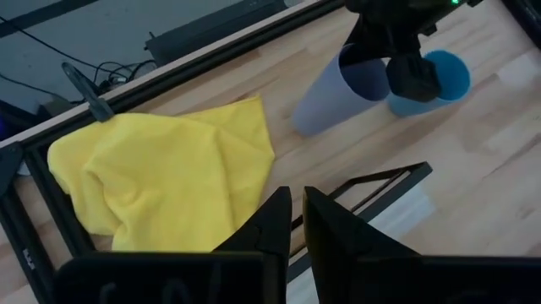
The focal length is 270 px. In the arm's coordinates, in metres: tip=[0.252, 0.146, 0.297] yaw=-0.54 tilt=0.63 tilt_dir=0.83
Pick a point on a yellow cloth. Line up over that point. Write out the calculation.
Yellow cloth: at (161, 176)
Spot straight below the gripper: (251, 221)
Error right in the image ≈ -0.132 m
Error up in the image ≈ 0.062 m
Image right, in the arm's axes = (cos(yaw), sin(yaw)) = (cos(-0.54), sin(-0.54)) = (0.858, -0.514)
Image up, in the arm's axes = (-sin(yaw), cos(yaw)) = (0.514, 0.858)
Move = error right × image right + error up × image up = -0.132 × (0.858, -0.514) + 0.062 × (0.514, 0.858) = (-0.081, 0.121) m
Goal = tip + move = (0.252, 0.146) + (-0.081, 0.121) = (0.171, 0.267) m
Length of the move = √((-0.081)² + 0.121²) = 0.146 m
Lined up before moving (within 0.02 m)? 0.146 ≥ 0.02, so no
